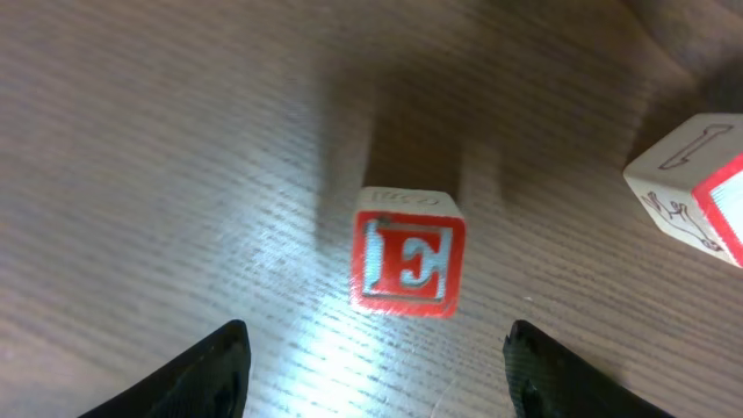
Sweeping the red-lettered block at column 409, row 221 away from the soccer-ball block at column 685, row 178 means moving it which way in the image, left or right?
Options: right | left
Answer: left
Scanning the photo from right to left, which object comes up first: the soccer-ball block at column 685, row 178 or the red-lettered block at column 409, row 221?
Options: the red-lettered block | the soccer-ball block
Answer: the soccer-ball block
